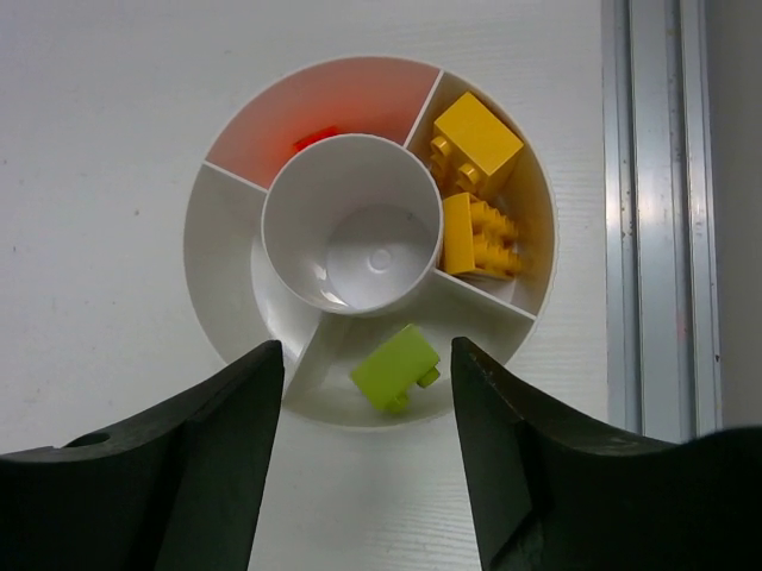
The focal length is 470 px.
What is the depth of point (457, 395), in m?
0.137
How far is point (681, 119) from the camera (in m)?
0.277
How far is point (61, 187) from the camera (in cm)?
30.3
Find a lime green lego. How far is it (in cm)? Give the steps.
Pixel: (403, 363)
Opposite edges: (368, 399), (428, 344)
Size in pixels = sqrt((428 - 368)**2 + (399 - 344)**2) = 81 px
Real size ~ 3.2 cm
Depth = focal length * real size / size in pixels = 470 * 3.2 / 81 = 18.6 cm
